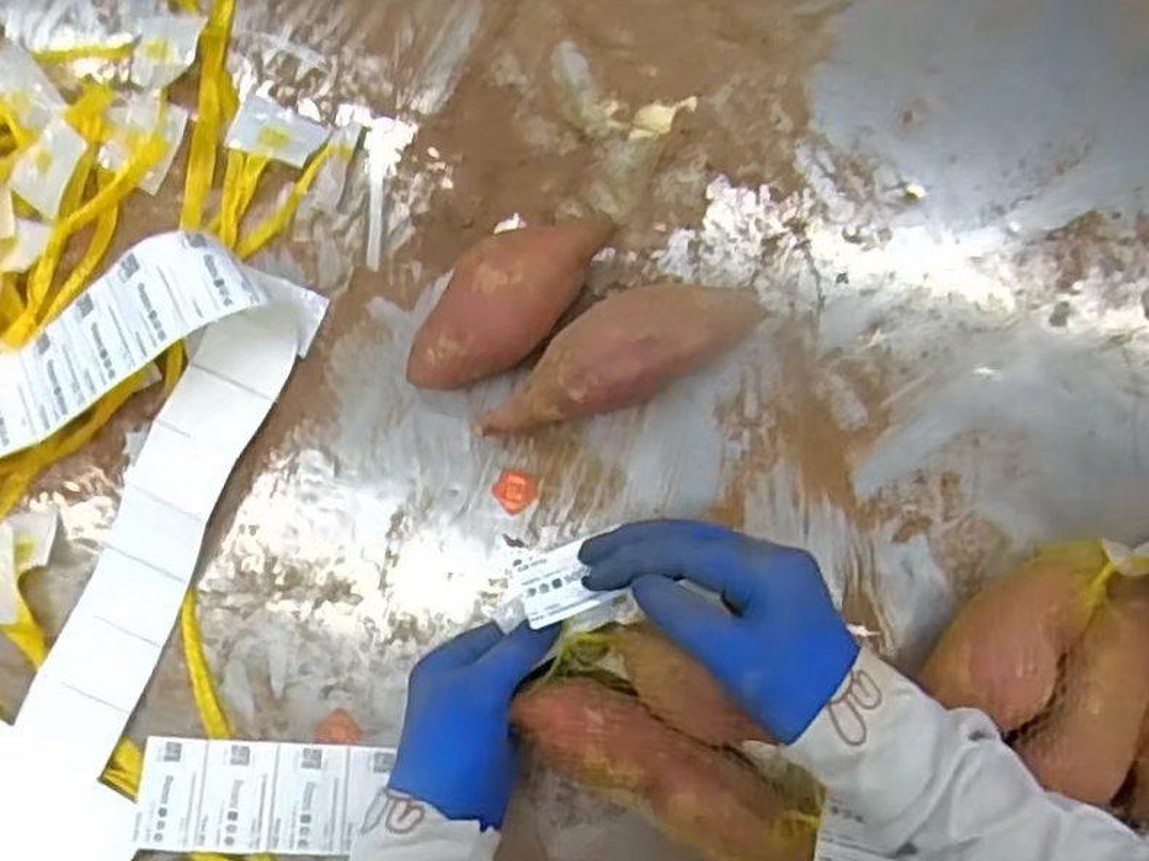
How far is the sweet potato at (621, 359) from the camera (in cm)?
51.0
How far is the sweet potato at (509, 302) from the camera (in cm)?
51.8
